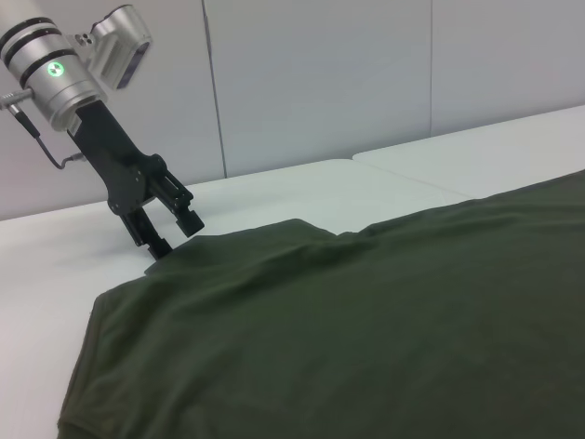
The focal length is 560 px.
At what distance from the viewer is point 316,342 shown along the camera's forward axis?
1.234 ft

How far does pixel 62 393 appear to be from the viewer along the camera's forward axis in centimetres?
37.1

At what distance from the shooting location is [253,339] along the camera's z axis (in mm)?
386

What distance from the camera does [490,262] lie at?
481mm

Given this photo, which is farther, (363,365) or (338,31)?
(338,31)

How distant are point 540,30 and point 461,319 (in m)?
0.847

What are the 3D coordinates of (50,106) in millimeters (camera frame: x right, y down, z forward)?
(-220, -103, 520)

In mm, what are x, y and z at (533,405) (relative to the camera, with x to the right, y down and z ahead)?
(128, 99, 301)

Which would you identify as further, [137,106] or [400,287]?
[137,106]

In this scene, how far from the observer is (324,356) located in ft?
1.178

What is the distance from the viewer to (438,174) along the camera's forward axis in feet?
2.546

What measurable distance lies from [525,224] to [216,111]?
46.4cm

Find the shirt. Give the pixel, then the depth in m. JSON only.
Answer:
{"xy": [366, 323], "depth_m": 0.396}

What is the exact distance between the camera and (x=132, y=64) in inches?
22.83

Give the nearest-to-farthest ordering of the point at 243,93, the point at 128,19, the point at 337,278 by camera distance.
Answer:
the point at 337,278 → the point at 128,19 → the point at 243,93

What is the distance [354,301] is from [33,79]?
1.153 feet

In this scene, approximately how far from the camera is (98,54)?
0.567 m

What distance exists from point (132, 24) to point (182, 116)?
0.851 feet
